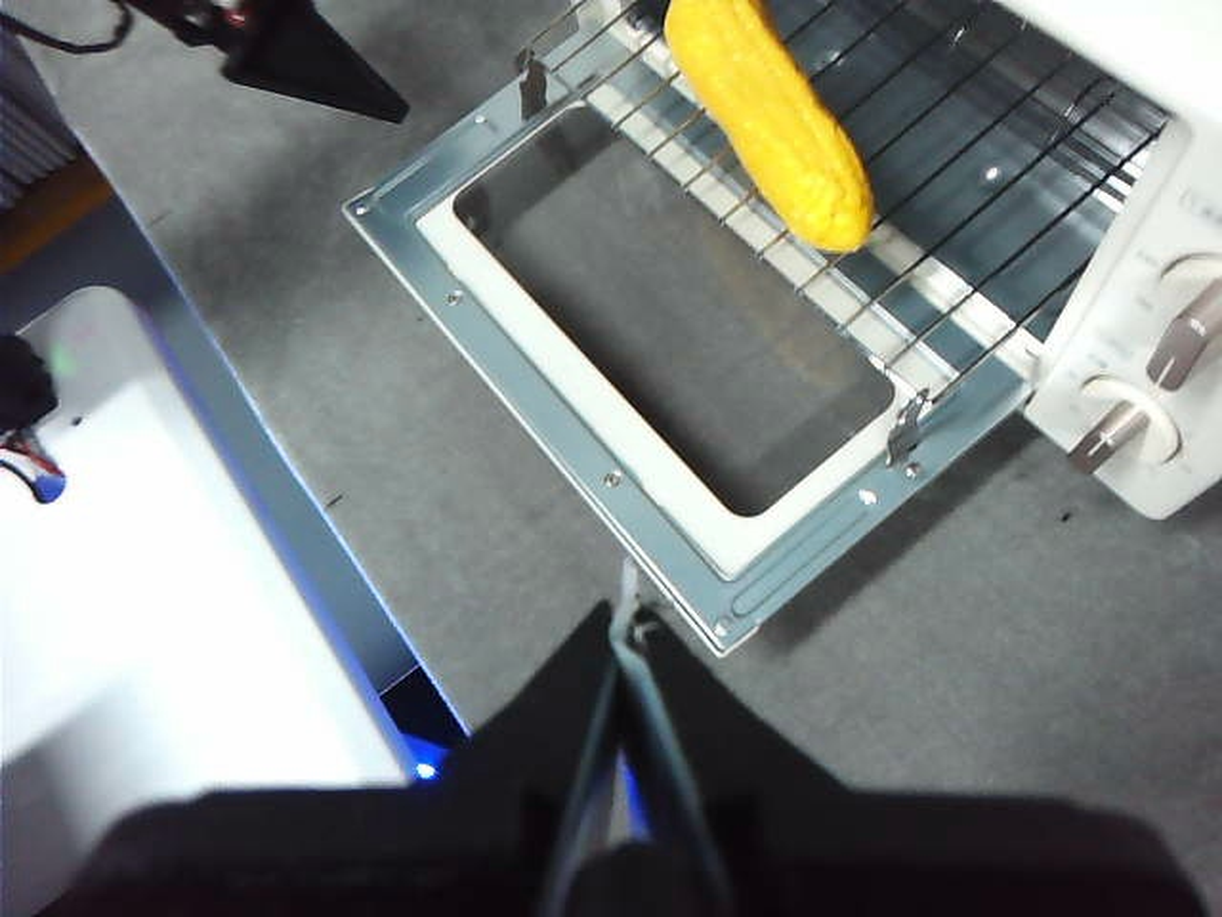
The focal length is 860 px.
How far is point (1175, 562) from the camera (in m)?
0.348
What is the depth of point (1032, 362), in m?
0.324
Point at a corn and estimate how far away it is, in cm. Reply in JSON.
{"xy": [768, 119], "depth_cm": 32.1}
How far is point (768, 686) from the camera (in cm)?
36.0
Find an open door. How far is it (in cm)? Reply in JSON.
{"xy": [573, 383], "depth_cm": 38.2}
